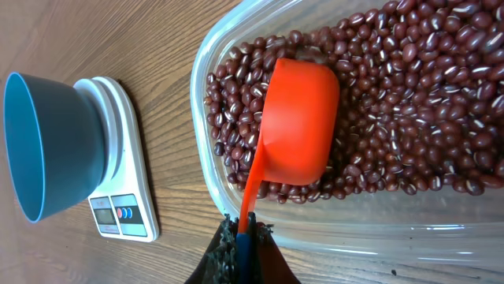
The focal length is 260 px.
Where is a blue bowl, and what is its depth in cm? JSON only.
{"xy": [53, 130], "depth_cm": 23.9}
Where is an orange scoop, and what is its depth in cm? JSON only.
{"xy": [291, 157], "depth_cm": 11.2}
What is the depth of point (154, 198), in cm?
31.4
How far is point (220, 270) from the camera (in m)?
0.060
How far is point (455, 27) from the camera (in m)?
0.104
